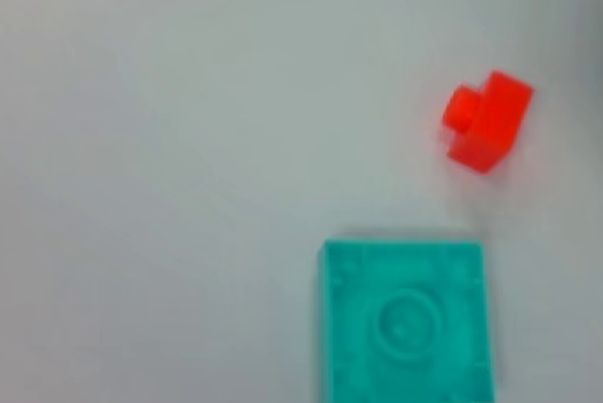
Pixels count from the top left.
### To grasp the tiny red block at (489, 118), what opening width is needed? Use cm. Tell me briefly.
1.6 cm

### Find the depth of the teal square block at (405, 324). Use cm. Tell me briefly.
20.6 cm.

